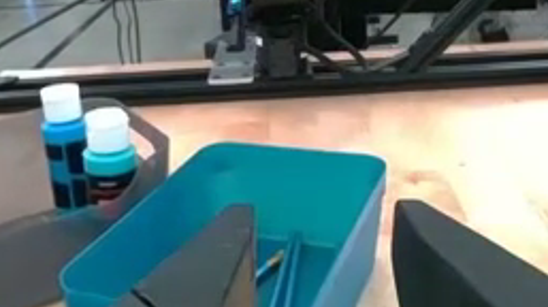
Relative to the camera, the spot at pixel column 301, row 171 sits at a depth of 17.5 inches.
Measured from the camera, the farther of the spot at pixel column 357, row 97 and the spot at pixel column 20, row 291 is the spot at pixel column 357, row 97.
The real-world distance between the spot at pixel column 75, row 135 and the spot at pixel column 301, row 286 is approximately 7.5 inches.
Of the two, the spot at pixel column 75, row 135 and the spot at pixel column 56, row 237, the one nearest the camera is the spot at pixel column 56, row 237.
